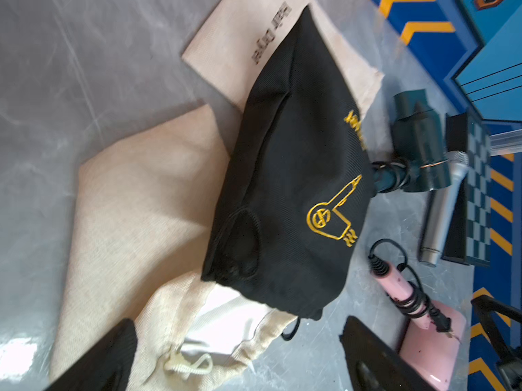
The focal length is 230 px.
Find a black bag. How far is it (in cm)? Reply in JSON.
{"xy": [296, 193], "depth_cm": 20.4}
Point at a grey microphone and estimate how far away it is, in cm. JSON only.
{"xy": [441, 210], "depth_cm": 44.7}
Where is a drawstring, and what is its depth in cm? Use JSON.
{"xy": [176, 364], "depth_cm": 18.5}
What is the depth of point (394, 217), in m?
0.41
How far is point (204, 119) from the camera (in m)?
0.22
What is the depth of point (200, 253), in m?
0.22
